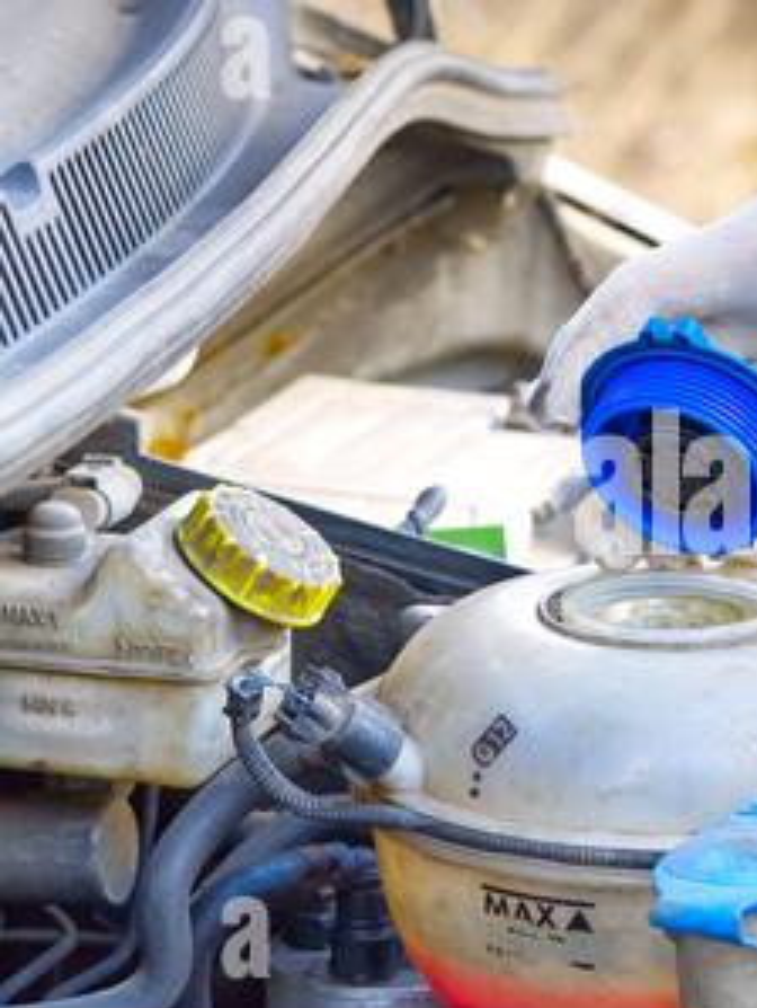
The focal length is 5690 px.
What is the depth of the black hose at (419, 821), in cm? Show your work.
Edge pixels: (235, 737), (645, 867)
Real size ≈ 9.7 cm
Apparent size = sqrt((645 - 235)^2 + (867 - 737)^2) = 430 px
Distance = focal length * real size / apparent size = 5690 * 9.7 / 430 = 128.4 cm
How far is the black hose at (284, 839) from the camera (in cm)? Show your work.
Edge pixels: (194, 890), (364, 834)
Real size ≈ 4.3 cm
Apparent size = sqrt((364 - 194)^2 + (890 - 834)^2) = 179 px
Distance = focal length * real size / apparent size = 5690 * 4.3 / 179 = 136.7 cm
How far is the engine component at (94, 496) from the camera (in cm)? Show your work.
Edge pixels: (70, 465), (129, 517)
Real size ≈ 2.0 cm
Apparent size = sqrt((129 - 70)^2 + (517 - 465)^2) = 79 px
Distance = focal length * real size / apparent size = 5690 * 2.0 / 79 = 144.1 cm
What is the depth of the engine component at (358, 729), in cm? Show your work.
Edge pixels: (285, 685), (421, 784)
Real size ≈ 3.8 cm
Apparent size = sqrt((421 - 285)^2 + (784 - 685)^2) = 168 px
Distance = focal length * real size / apparent size = 5690 * 3.8 / 168 = 128.7 cm
